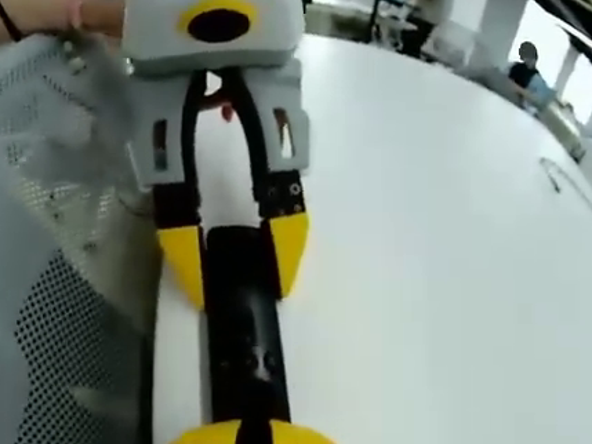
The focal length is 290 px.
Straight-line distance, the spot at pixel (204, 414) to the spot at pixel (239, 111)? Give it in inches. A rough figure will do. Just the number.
6
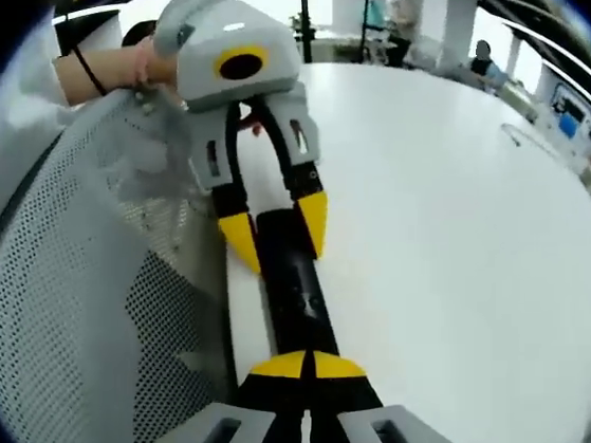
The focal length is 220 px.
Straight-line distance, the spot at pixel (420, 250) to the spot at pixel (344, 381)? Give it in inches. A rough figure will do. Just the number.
6
